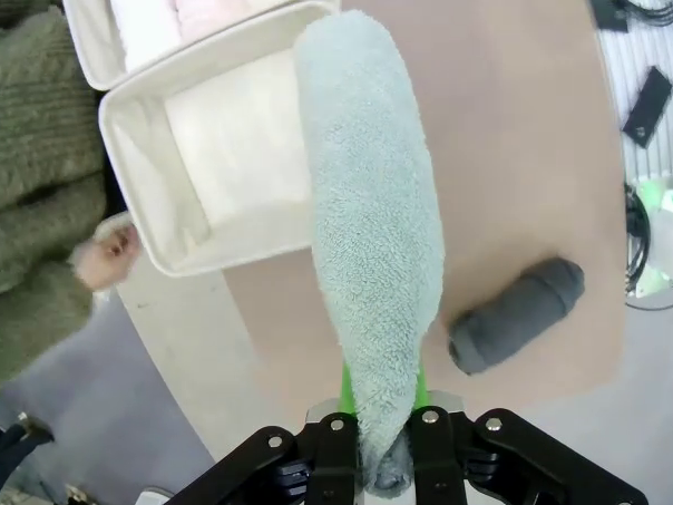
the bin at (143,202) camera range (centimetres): 42.4
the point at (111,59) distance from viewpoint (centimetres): 38.6
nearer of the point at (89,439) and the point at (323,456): point at (323,456)
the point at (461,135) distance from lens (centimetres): 47.4
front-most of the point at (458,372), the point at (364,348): point at (364,348)
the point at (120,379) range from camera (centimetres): 191.7
